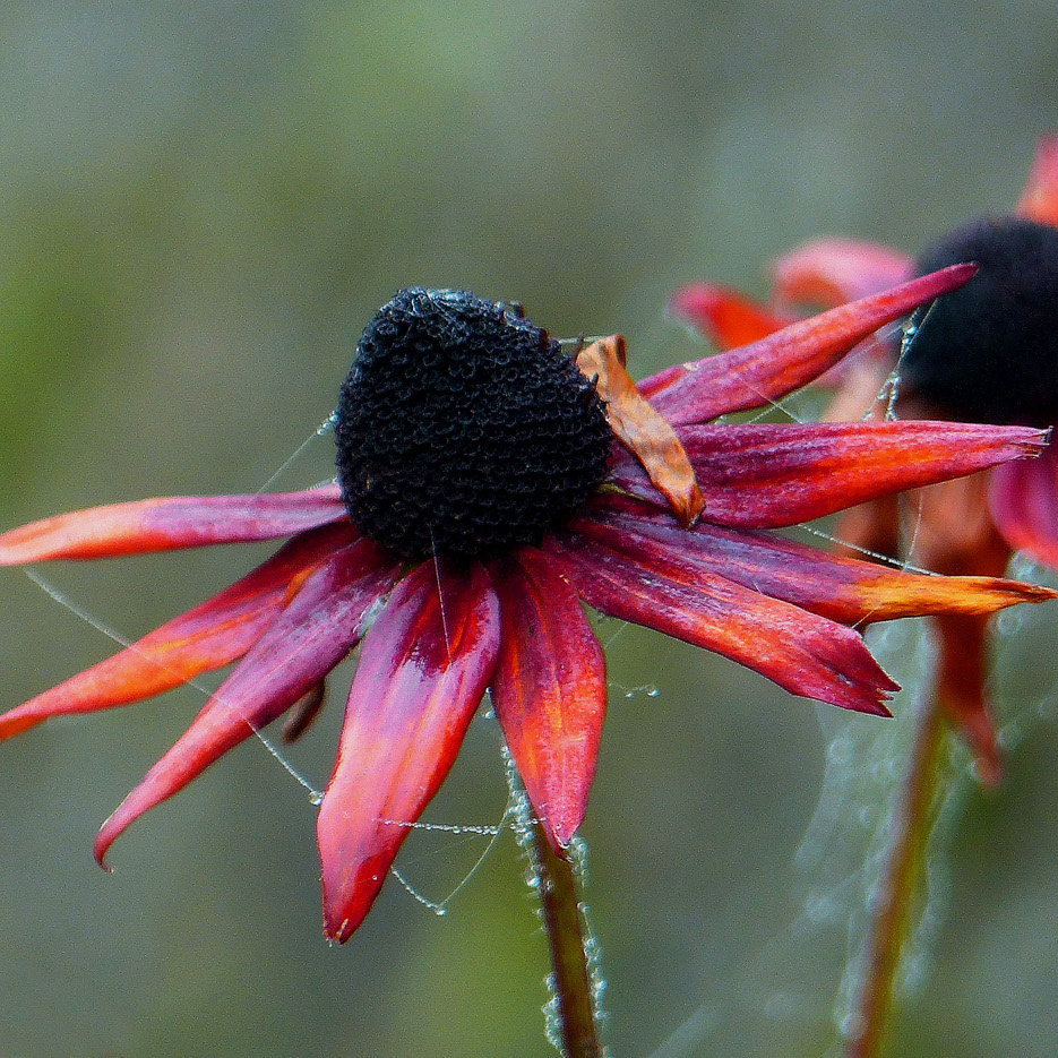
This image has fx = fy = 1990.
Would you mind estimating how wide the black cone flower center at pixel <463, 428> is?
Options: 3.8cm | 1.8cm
1.8cm
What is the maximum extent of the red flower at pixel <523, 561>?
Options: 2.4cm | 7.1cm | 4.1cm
7.1cm
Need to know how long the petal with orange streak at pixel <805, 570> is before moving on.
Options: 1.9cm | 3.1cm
3.1cm
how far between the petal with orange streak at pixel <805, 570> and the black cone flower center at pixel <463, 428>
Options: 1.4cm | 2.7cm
2.7cm
